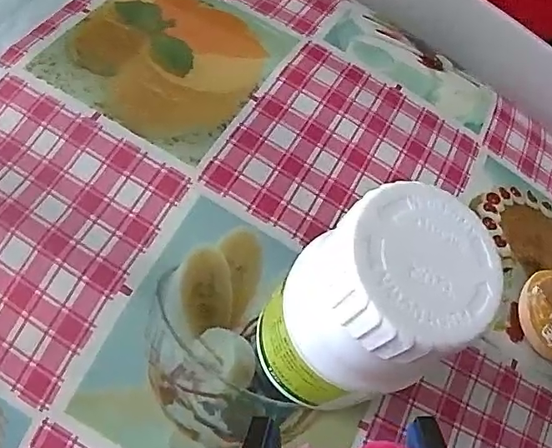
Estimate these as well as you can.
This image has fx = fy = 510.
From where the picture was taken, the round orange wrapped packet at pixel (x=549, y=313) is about 9.2 in away.
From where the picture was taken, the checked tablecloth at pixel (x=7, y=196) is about 8.3 in away.
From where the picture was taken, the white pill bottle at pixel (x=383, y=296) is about 4.9 in away.
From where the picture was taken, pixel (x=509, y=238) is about 10.7 in away.
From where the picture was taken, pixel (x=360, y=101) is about 11.2 in away.
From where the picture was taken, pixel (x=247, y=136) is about 10.1 in away.
